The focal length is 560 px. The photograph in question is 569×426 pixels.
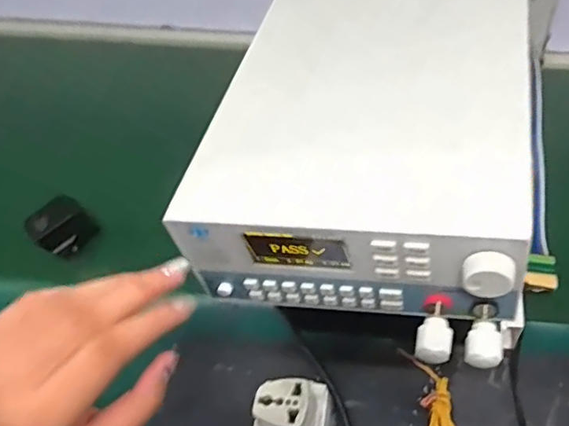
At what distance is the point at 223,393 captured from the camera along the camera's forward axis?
18.62 inches

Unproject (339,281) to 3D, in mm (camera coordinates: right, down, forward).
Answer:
(36, 45, 356)

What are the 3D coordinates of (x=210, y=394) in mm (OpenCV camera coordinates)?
(-59, 152, 475)

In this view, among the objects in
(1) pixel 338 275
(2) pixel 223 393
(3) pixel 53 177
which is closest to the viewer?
(1) pixel 338 275

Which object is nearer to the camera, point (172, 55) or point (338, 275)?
point (338, 275)

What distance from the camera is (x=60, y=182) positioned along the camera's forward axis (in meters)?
1.108

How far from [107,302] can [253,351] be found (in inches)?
8.63

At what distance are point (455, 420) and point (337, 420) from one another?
0.310 feet

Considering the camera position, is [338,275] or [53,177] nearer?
[338,275]

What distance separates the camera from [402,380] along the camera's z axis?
1.464 feet

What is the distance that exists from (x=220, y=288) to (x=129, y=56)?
2.620ft

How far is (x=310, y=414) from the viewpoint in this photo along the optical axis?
40.9 cm

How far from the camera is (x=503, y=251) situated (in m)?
0.291

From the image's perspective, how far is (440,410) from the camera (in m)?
0.413

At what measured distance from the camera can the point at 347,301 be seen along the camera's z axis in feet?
1.202

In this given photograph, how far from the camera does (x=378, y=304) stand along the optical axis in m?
0.360

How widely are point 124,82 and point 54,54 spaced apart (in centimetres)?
12.4

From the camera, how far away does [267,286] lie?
0.376m

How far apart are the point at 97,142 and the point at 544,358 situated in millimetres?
911

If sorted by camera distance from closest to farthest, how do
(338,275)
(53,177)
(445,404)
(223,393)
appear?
1. (338,275)
2. (445,404)
3. (223,393)
4. (53,177)

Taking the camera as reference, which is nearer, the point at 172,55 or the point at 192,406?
the point at 192,406

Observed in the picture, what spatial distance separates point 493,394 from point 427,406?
0.059 m

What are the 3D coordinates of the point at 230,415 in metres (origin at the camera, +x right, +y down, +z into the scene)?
(-0.042, 0.165, 0.460)
